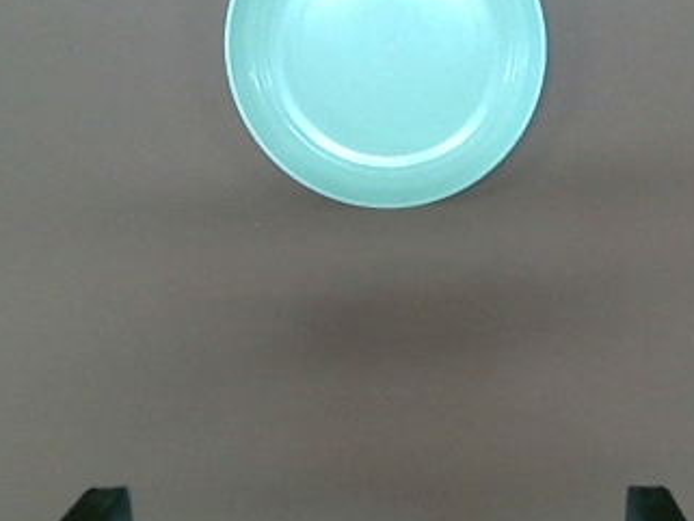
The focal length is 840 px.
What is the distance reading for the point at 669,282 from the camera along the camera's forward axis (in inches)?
21.88

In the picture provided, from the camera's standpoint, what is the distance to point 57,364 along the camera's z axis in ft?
2.007

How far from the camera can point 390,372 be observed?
1.942 feet

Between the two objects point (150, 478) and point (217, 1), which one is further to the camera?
point (150, 478)

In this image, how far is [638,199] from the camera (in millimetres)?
541

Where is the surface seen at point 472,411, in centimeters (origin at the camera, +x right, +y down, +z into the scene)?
(8.9, 10.6, 59.5)

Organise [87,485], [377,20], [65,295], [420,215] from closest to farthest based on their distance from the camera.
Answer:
[377,20] → [420,215] → [65,295] → [87,485]

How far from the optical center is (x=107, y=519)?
147 mm

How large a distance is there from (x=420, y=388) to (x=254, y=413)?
119mm

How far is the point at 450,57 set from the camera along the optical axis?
20.42 inches

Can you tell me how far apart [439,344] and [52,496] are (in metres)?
0.302

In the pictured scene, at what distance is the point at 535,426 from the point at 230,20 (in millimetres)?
344

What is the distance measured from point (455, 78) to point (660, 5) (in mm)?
139

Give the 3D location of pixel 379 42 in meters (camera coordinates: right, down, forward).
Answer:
(0.021, -0.138, 0.520)

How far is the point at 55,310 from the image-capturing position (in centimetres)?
60.0

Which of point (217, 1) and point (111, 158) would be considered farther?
point (111, 158)

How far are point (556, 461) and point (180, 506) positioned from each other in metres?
0.273

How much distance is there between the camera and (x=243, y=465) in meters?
0.622

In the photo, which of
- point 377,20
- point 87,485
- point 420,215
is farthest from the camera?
point 87,485

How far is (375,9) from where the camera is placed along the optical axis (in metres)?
0.514

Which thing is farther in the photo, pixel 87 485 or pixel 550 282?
pixel 87 485

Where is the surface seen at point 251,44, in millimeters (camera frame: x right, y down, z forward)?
(-58, -134, 518)

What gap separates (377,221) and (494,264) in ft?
0.276
